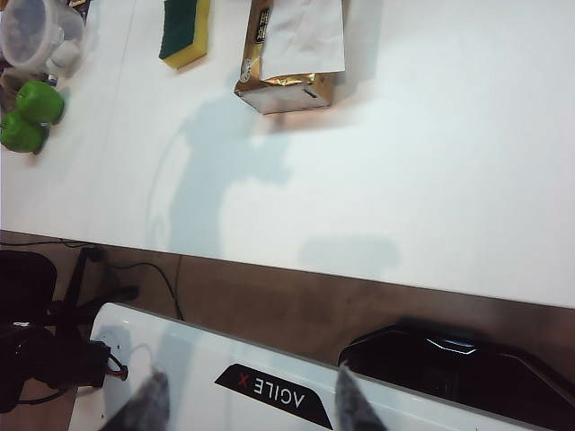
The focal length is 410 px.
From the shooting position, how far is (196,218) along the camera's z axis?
53.1 cm

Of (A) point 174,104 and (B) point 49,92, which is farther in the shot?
(B) point 49,92

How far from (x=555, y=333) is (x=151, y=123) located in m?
0.930

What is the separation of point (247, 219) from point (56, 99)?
0.593m

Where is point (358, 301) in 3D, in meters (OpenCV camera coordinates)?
(0.192, 0.253, 1.186)

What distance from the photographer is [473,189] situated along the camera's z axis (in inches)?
13.15

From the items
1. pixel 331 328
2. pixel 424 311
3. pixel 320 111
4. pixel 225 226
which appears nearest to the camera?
pixel 320 111

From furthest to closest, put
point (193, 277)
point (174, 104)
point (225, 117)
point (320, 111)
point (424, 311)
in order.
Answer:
point (193, 277)
point (424, 311)
point (174, 104)
point (225, 117)
point (320, 111)

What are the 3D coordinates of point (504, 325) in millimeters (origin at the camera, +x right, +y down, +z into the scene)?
(494, 260, 959)

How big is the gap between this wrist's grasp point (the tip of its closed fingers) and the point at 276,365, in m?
0.340

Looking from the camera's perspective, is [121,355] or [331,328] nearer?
[121,355]

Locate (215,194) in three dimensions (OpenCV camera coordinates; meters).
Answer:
(-0.099, -0.025, 0.519)

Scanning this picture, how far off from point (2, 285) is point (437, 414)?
159.0cm

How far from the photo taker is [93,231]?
2.222 ft

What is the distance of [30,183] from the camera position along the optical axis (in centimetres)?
86.8

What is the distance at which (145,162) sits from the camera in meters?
0.626

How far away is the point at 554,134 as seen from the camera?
1.008 ft

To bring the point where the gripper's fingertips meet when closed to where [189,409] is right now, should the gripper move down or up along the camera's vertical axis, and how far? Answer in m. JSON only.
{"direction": "down", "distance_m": 0.185}

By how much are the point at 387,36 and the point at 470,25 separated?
7.9cm

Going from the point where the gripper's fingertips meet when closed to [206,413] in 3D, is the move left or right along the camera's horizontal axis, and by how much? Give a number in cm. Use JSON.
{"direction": "left", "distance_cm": 8.6}

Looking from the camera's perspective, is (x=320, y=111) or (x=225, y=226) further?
(x=225, y=226)

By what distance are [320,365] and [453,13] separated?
0.352 metres

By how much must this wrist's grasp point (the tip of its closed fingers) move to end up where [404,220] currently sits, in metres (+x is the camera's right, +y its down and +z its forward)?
(0.109, -0.032, 0.268)

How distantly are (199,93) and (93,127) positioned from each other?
0.285 m

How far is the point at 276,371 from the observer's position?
41.2cm

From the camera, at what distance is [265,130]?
1.600ft

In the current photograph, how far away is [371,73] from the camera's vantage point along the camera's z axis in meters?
0.414
